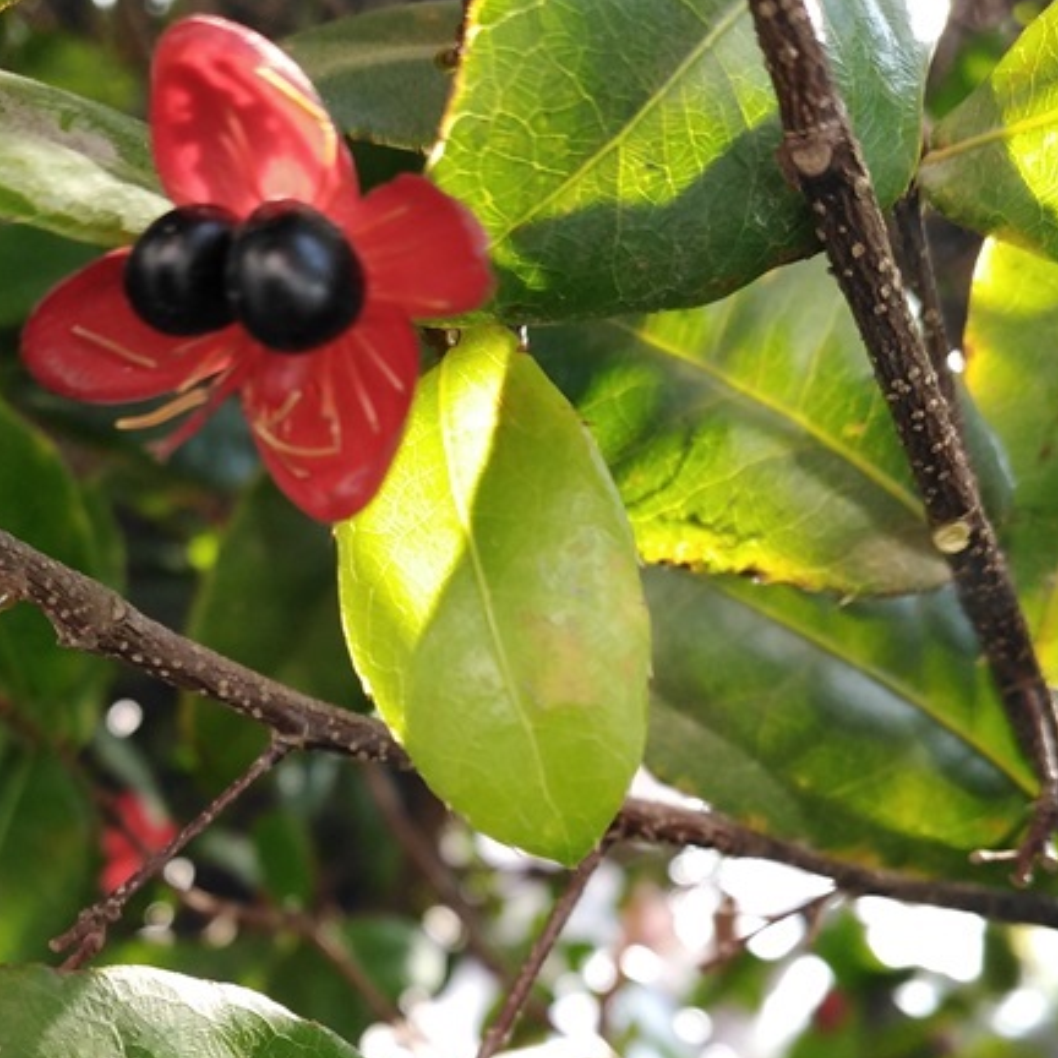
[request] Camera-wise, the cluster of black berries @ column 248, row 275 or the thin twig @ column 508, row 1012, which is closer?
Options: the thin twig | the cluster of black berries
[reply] the cluster of black berries
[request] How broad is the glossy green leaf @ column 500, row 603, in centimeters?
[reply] 2.0 cm
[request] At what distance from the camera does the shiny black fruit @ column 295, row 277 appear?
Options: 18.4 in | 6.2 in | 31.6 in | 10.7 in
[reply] 6.2 in
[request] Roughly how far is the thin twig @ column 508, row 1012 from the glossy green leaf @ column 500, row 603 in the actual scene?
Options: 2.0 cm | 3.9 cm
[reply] 3.9 cm
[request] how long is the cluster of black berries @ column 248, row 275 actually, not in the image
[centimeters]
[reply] 1.5 cm
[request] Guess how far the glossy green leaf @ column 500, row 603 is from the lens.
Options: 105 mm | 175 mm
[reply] 175 mm
